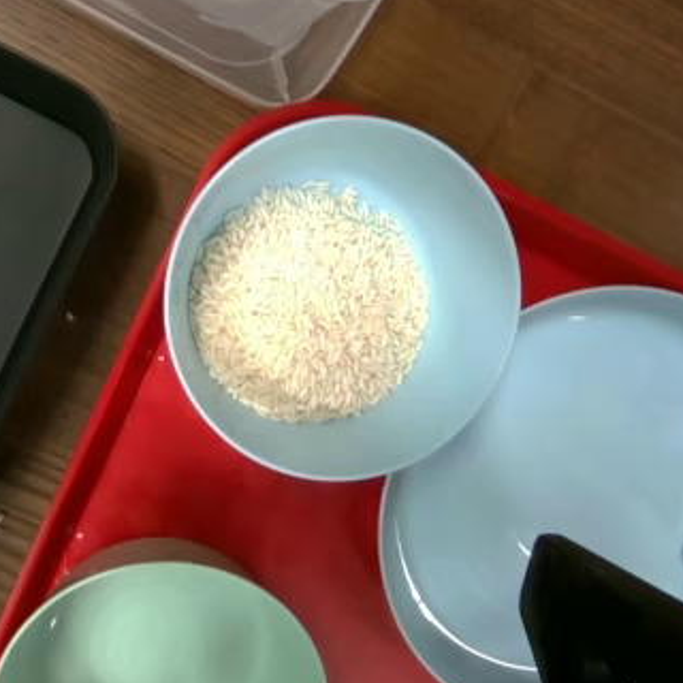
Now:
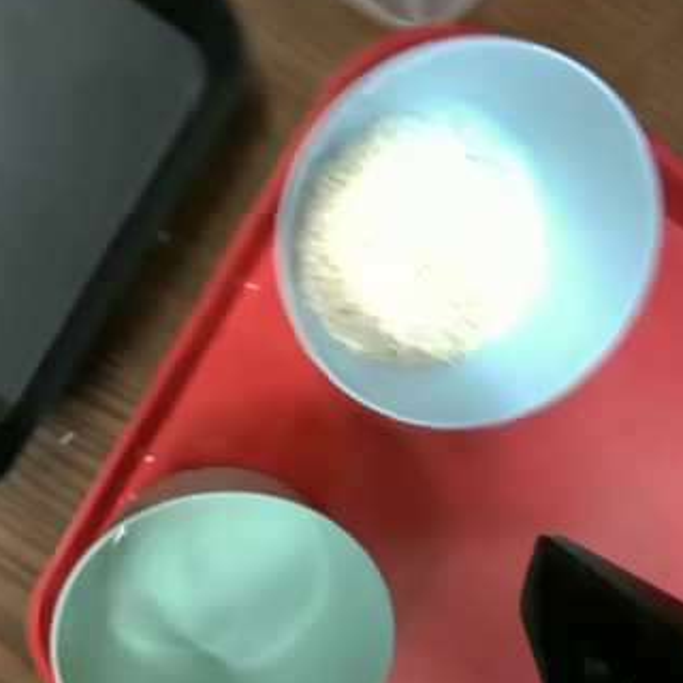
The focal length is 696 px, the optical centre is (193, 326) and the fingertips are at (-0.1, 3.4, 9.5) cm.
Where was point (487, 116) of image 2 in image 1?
[361, 182]
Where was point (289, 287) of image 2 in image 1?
[191, 358]
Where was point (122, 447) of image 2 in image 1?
[48, 525]
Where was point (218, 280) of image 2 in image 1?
[126, 355]
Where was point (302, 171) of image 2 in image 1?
[192, 249]
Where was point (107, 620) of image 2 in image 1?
out of view
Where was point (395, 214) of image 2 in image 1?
[286, 281]
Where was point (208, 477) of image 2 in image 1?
[135, 547]
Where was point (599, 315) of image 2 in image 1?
[484, 357]
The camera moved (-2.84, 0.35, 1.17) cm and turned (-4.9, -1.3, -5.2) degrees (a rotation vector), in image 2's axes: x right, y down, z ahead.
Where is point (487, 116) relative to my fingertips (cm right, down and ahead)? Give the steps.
Same point in image 1: (361, 182)
Lens distortion: small
Corrected for the turn = (361, 182) rotated by (4.9, 1.3, 5.2) degrees = (397, 135)
Disparity in x = 397 − 487 = -90 px
Pixels from centre = 397 − 193 = 204 px
Depth = (focal length × move right − pixels from centre × move ahead) / disparity = (696 × (-2.84) − 204 × 1.17) / (-90) = (-1976.64 − 238.68) / (-90) = -2215.32 / (-90) = 24.6 cm
Right of the camera = (x − centre x) × depth / focal length = (487 − 193) × 24.6 / 696 = 10.4 cm
Down from the camera = (y − centre y) × depth / focal length = (116 − 326) × 24.6 / 696 = -7.4 cm
Offset = (right, down, depth) − fingertips = (10.4, -7.4, 24.6) − (-0.1, 3.4, 9.5) = (10.5, -10.8, 15.1) cm
Would closing now pinch that exact spot? no
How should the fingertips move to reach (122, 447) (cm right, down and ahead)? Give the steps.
Same point in image 1: (48, 525)
Lens distortion: small
Corrected for the turn = (48, 525) rotated by (4.9, 1.3, 5.2) degrees = (53, 449)
Disparity in x = 53 − 122 = -69 px
Pixels from centre = 53 − 193 = -140 px
Depth = (focal length × move right − pixels from centre × move ahead) / disparity = (696 × (-2.84) − (-140) × 1.17) / (-69) = (-1976.64 − (-163.8)) / (-69) = -1812.84 / (-69) = 26.3 cm
Right of the camera = (x − centre x) × depth / focal length = (122 − 193) × 26.3 / 696 = -2.7 cm
Down from the camera = (y − centre y) × depth / focal length = (447 − 326) × 26.3 / 696 = 4.6 cm
Offset = (right, down, depth) − fingertips = (-2.7, 4.6, 26.3) − (-0.1, 3.4, 9.5) = (-2.6, 1.2, 16.8) cm
Would closing now pinch that exact spot? no
